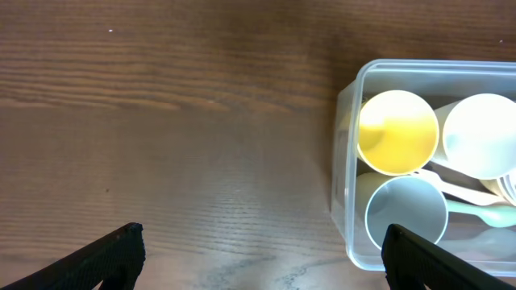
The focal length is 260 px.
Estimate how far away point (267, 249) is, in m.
0.33
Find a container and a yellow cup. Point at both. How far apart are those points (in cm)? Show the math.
Container: at (445, 80), depth: about 24.6 cm
Yellow cup: at (398, 140), depth: about 25.6 cm
Difference in the image plane: about 6.9 cm
Depth difference = 25.6 - 24.6 = 1.0 cm
Distance = sqrt(difference in the image plane^2 + depth difference^2) = sqrt(6.9^2 + 1.0^2) = 7.0 cm
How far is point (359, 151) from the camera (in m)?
0.23
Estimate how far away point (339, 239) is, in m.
0.33
